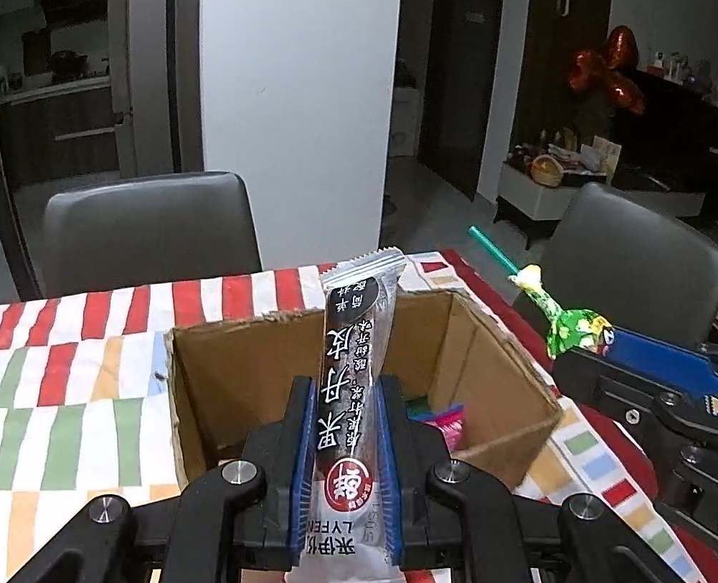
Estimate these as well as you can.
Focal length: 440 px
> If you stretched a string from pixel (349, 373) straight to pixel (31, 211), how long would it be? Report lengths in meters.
3.224
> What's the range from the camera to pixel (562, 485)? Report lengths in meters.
0.365
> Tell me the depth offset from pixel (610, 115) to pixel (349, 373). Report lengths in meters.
-2.117
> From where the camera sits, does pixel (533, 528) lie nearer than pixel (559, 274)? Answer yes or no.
yes
